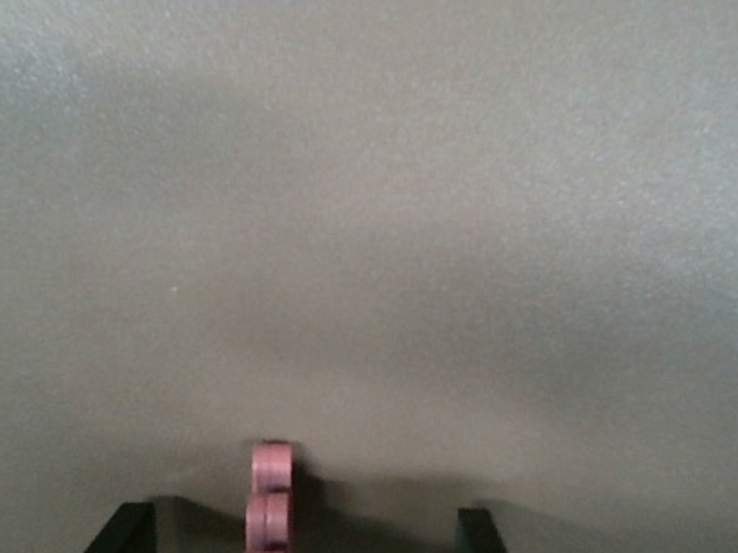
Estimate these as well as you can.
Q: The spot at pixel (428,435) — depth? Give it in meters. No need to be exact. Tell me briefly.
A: In this image, the depth of the spot at pixel (428,435) is roughly 0.15 meters.
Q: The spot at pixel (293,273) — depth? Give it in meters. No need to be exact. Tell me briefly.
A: In this image, the depth of the spot at pixel (293,273) is roughly 0.15 meters.
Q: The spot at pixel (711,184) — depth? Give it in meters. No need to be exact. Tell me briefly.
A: In this image, the depth of the spot at pixel (711,184) is roughly 0.15 meters.
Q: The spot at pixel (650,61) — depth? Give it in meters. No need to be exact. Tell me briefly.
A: In this image, the depth of the spot at pixel (650,61) is roughly 0.14 meters.
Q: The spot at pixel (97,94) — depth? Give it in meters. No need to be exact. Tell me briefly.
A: In this image, the depth of the spot at pixel (97,94) is roughly 0.14 meters.
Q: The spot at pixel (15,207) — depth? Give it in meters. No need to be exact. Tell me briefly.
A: In this image, the depth of the spot at pixel (15,207) is roughly 0.14 meters.
